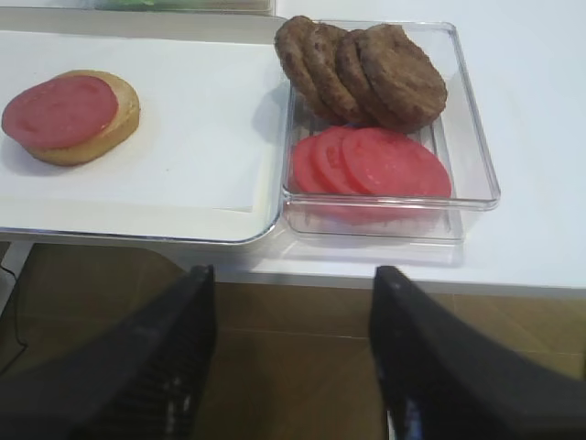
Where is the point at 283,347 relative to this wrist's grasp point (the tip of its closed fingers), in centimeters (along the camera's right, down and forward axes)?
(-2.8, 31.1, 94.2)

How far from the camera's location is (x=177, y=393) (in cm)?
8.8

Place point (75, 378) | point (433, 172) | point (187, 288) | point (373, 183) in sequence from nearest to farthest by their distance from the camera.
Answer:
1. point (75, 378)
2. point (187, 288)
3. point (373, 183)
4. point (433, 172)

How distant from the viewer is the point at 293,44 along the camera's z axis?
328 millimetres

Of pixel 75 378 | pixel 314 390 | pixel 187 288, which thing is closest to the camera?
pixel 75 378

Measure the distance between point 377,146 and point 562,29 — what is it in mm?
296

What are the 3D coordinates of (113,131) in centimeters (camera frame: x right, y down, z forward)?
(-14.2, -5.8, 35.2)

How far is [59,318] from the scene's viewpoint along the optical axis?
1098 mm

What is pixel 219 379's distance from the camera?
1.021 meters

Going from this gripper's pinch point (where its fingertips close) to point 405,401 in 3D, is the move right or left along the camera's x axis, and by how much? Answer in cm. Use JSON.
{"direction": "right", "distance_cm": 2.3}

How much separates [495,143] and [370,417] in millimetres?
790

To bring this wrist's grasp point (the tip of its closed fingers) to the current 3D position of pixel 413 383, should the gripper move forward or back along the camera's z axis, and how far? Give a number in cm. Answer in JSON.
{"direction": "back", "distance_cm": 3.7}

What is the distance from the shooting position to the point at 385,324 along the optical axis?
0.342 ft

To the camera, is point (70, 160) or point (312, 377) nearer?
point (70, 160)

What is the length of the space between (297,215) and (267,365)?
2.702 feet

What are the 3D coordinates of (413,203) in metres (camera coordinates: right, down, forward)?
(0.071, -0.002, 0.271)

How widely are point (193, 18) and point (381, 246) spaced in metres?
0.288

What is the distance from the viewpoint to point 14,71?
417 millimetres

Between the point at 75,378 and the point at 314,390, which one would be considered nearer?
the point at 75,378

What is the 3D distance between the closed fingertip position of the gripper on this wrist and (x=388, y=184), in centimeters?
19.0

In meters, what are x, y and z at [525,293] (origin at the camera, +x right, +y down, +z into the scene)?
(0.154, 0.059, 0.303)

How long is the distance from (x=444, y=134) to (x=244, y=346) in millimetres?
837

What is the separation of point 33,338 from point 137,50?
0.913m

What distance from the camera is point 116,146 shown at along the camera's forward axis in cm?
36.2

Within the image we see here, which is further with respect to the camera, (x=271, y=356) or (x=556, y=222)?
(x=271, y=356)

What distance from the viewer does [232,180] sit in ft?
1.121

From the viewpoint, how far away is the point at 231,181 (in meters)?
0.341
